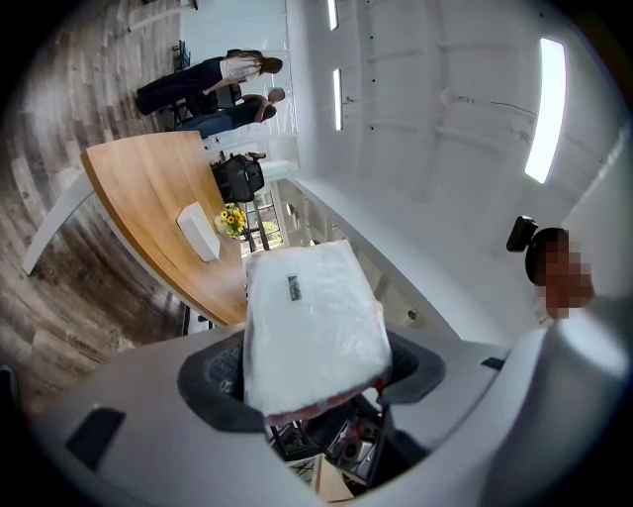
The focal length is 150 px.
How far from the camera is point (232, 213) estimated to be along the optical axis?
2.530 ft

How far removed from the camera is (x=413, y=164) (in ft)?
7.286

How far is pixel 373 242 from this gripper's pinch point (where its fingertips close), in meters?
1.818

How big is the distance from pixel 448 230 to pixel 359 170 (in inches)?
94.76

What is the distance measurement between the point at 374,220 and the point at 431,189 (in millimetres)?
1285

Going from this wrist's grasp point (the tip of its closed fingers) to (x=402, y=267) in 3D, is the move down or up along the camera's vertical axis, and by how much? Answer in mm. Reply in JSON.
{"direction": "down", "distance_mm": 134}

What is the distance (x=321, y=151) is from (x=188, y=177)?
4032mm

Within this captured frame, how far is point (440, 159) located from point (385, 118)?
1.440 metres

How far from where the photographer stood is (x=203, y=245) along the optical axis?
46.6 centimetres

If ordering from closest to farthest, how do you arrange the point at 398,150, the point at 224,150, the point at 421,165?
the point at 421,165, the point at 398,150, the point at 224,150

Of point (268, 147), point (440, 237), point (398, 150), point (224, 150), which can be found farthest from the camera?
point (268, 147)

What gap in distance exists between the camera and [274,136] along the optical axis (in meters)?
3.046

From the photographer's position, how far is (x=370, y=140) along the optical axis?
279.5 centimetres

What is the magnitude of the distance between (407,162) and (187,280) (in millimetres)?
3372

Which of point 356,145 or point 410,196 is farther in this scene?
point 356,145

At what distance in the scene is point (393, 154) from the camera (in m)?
2.512

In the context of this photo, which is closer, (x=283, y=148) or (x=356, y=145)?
(x=356, y=145)

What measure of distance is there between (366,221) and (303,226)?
506.4 centimetres

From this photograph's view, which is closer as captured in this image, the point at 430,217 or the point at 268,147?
the point at 430,217

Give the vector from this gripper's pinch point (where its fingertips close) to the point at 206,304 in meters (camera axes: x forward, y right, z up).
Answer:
(0.317, -0.382, -0.132)

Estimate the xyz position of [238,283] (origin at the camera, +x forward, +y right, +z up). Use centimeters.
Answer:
(86.8, -48.5, -21.1)

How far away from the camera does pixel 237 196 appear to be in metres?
1.449

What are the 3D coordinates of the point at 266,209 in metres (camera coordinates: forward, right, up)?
(6.454, -2.230, 1.861)

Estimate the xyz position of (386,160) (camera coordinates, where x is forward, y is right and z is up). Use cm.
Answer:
(272.4, 150.1, 190.7)

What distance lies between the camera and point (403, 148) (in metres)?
2.262

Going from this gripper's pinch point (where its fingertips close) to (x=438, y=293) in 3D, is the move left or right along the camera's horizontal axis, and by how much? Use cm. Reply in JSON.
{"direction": "right", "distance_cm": 120.7}

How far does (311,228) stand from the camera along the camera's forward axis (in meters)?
7.018
